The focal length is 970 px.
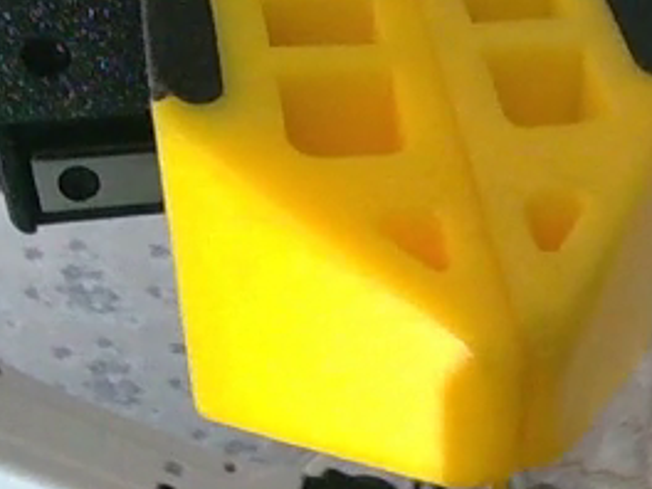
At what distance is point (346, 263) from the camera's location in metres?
0.072

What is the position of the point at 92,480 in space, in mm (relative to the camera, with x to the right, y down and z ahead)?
(-103, 107, 460)

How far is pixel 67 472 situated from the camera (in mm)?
456

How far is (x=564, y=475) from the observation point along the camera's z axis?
0.562 m

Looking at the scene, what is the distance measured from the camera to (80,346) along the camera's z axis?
765 millimetres

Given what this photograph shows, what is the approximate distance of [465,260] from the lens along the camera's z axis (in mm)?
69

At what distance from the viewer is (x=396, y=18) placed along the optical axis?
8.1 centimetres

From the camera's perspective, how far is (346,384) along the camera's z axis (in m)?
0.075

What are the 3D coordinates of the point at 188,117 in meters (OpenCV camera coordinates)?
(-0.010, -0.009, 0.074)

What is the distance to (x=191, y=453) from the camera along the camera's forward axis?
0.498 metres

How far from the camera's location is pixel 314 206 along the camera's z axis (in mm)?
73

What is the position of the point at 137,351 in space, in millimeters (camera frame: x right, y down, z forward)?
(-140, 82, 770)
